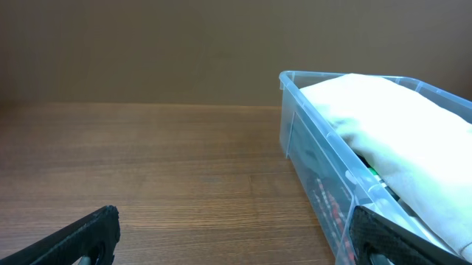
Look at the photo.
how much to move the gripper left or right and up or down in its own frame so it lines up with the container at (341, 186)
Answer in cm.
right: 10.1, then down: 7.3
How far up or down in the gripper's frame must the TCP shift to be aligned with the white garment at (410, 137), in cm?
down: 4.7
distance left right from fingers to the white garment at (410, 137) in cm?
right: 19.2
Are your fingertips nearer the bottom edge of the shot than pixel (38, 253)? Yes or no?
no
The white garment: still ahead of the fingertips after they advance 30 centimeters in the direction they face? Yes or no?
no
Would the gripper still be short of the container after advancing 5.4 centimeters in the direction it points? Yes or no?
yes
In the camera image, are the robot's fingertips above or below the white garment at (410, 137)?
below
